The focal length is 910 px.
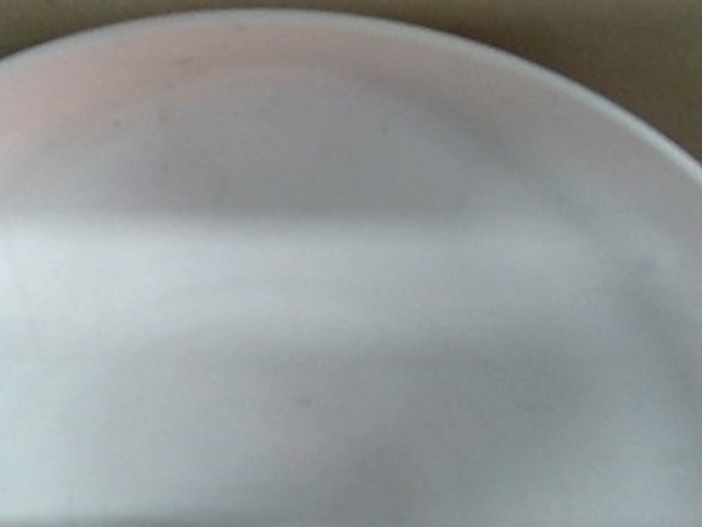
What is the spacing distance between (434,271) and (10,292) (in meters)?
0.067

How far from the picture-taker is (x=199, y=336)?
0.470ft

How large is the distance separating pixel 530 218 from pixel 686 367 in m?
0.034

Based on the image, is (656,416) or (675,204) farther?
(656,416)

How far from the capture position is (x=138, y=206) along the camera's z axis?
136 millimetres

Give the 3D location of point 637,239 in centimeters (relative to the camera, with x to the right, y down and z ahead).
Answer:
(4.0, -0.3, 13.1)

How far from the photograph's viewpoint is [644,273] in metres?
0.135

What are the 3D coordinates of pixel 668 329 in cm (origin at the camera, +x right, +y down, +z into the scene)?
(4.7, 1.0, 13.9)

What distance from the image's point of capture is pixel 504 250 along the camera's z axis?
0.451 feet

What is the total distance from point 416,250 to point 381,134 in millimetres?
19

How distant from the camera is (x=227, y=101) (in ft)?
0.425

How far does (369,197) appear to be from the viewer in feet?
0.445

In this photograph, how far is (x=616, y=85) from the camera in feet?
0.439

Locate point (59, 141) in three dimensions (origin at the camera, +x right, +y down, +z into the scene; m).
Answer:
(-0.042, -0.018, 0.129)

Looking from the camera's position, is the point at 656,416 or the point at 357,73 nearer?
the point at 357,73

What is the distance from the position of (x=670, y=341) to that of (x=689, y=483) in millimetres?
26

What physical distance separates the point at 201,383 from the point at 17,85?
0.056m

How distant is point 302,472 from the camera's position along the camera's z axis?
151 millimetres

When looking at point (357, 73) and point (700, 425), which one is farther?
point (700, 425)

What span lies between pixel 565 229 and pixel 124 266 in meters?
0.067

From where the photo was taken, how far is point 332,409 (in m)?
0.147
